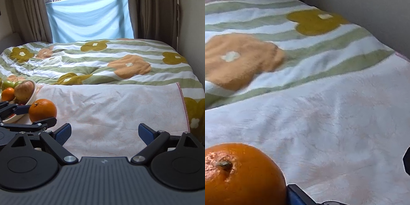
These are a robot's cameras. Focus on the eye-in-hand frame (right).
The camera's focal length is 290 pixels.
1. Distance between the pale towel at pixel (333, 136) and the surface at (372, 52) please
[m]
0.532 m
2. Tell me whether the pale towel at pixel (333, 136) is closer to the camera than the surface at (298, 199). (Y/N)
N
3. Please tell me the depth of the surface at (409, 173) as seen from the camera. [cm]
14.6 cm
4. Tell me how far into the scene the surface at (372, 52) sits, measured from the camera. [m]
0.766 m
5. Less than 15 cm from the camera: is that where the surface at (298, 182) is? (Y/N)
N
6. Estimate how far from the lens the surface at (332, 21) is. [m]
0.961 m
